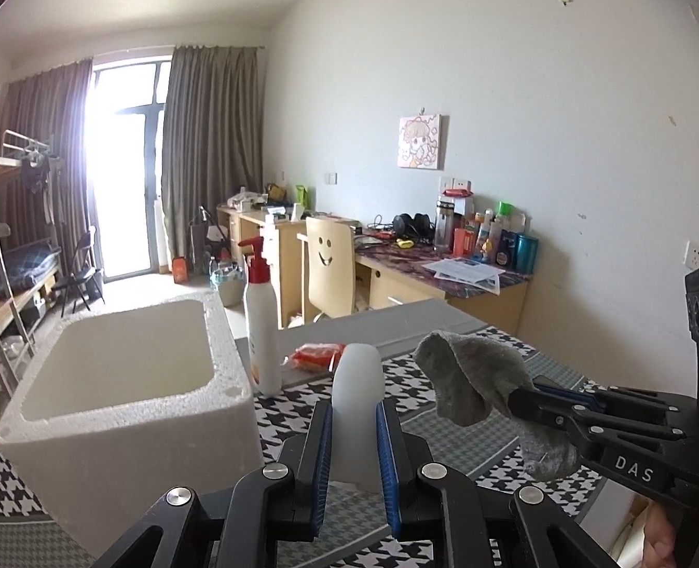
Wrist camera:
point (432, 498)-the foam box at (118, 381) closer to camera: Point (432, 498).
point (486, 293)-point (295, 111) closer to camera: Point (486, 293).
point (99, 458)-point (286, 268) closer to camera: Point (99, 458).
point (457, 202)-point (531, 226) closer to camera: Point (531, 226).
3D distance between the foam box at (118, 381) and point (99, 458): 155 mm.
d(point (286, 268), point (457, 202)): 1065 mm.
